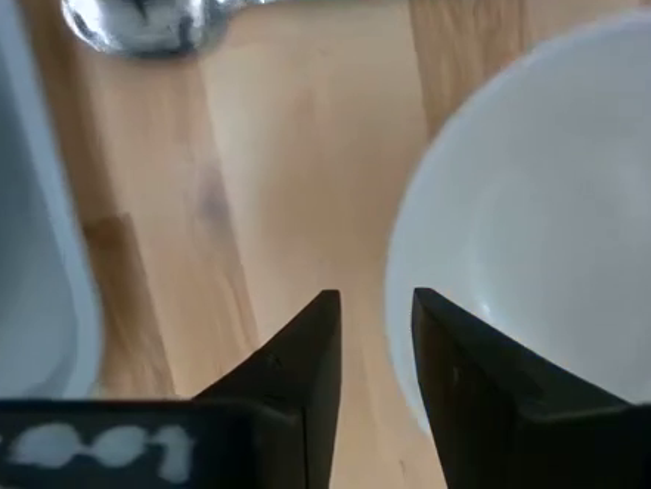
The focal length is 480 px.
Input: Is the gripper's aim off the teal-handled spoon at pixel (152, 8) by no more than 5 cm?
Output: Nope.
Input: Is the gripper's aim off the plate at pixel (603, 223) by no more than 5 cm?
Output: Nope.
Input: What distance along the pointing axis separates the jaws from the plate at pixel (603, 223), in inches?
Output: 3.8 in from the fingertips.
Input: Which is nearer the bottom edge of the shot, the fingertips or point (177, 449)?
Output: Point (177, 449) is nearer the bottom of the shot than the fingertips.
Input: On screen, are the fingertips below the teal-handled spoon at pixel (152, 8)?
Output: Yep.
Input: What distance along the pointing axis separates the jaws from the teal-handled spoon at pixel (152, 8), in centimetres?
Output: 10.1 cm from the fingertips.
